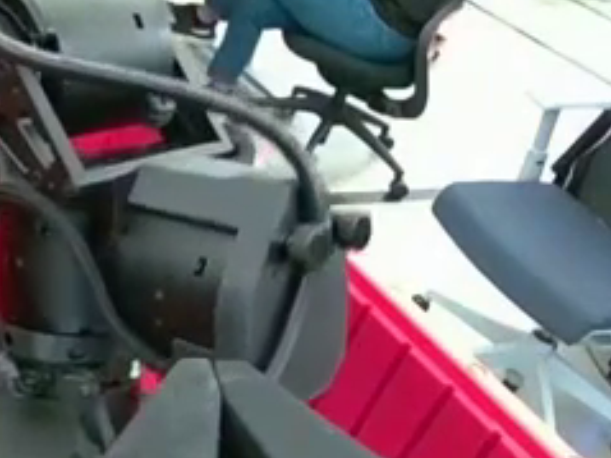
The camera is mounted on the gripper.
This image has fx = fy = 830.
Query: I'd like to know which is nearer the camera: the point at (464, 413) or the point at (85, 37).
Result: point at (85, 37)
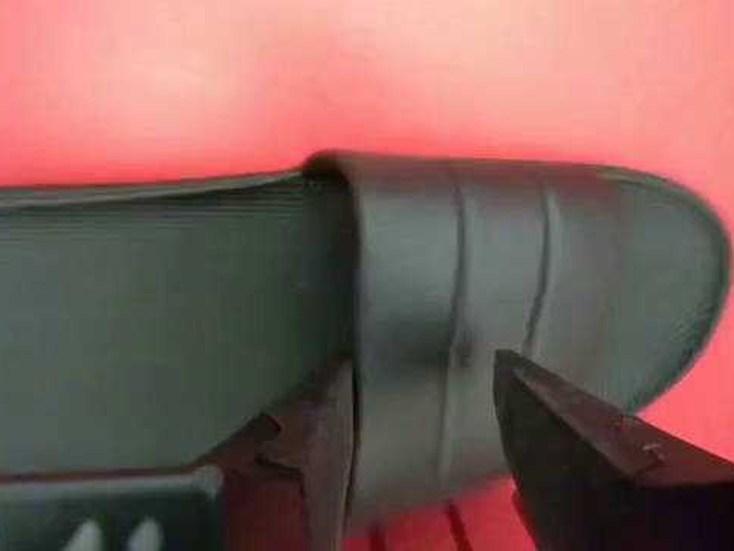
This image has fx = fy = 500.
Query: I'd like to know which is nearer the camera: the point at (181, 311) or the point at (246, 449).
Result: point at (246, 449)
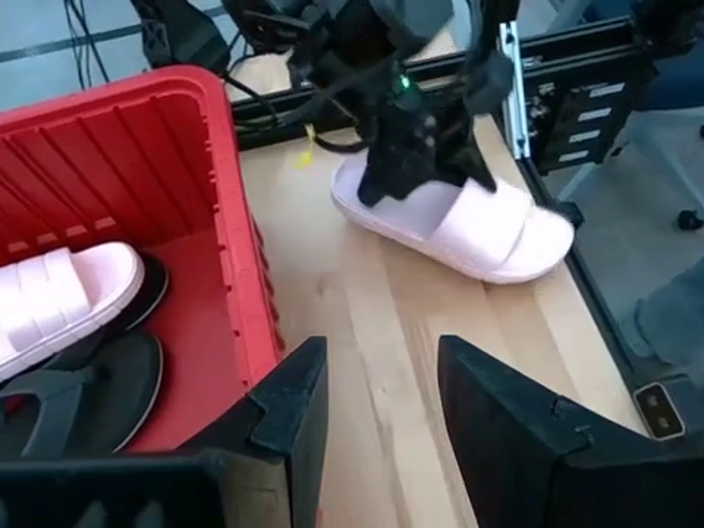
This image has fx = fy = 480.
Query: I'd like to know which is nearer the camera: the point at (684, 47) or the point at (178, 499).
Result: point at (178, 499)
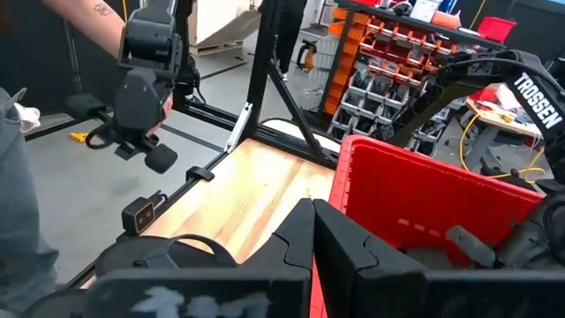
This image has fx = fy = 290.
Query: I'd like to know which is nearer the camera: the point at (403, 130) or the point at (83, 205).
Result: point at (403, 130)
